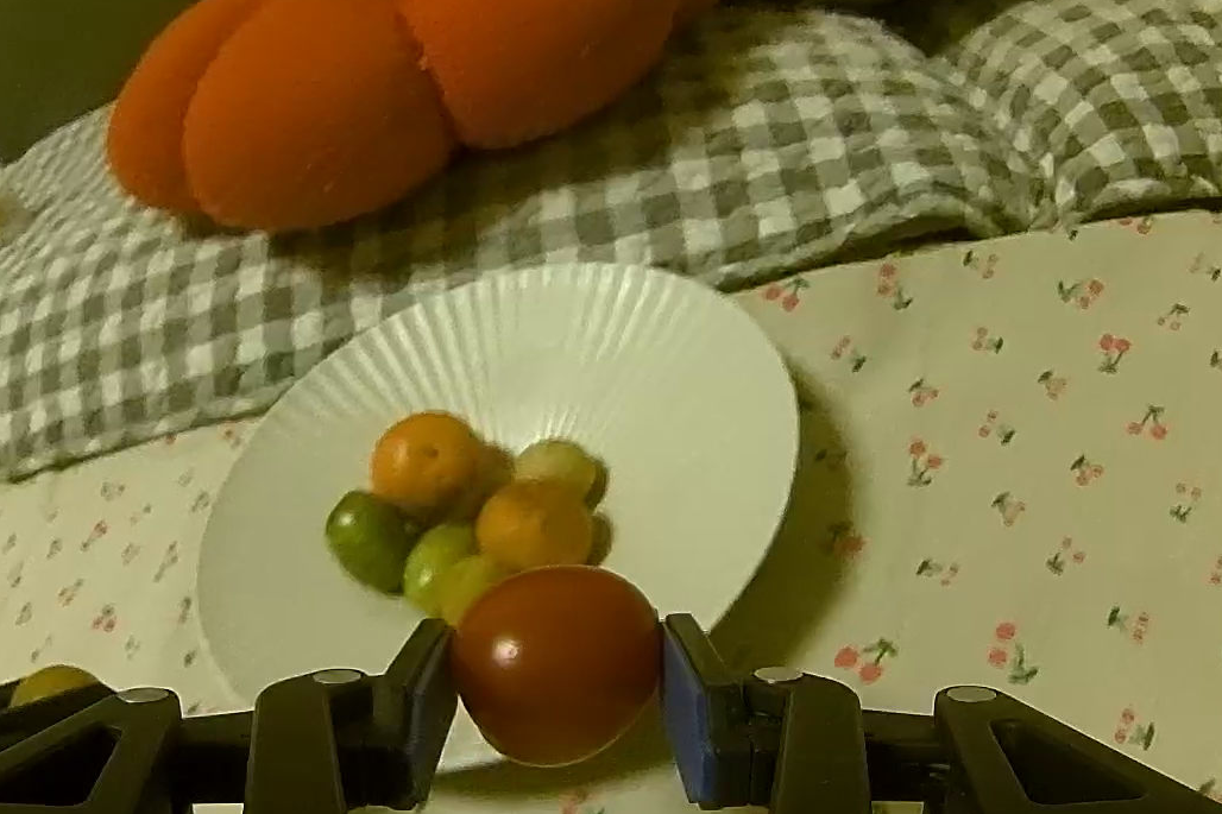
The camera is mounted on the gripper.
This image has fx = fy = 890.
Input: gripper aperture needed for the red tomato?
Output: 3.2 cm
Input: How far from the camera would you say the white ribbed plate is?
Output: 32.1 cm
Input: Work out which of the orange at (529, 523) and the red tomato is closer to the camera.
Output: the red tomato
